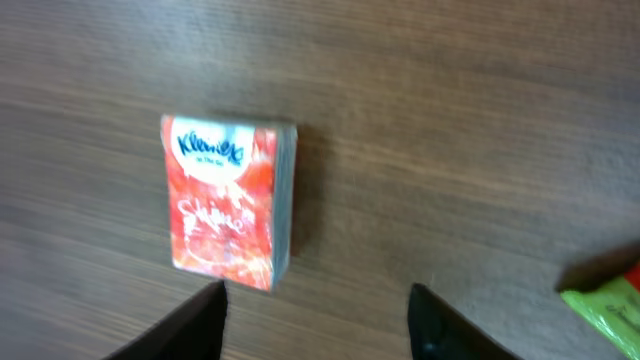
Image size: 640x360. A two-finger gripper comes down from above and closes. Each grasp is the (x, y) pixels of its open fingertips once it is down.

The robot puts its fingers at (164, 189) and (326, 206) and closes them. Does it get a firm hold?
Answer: Yes

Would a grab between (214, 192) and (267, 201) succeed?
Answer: No

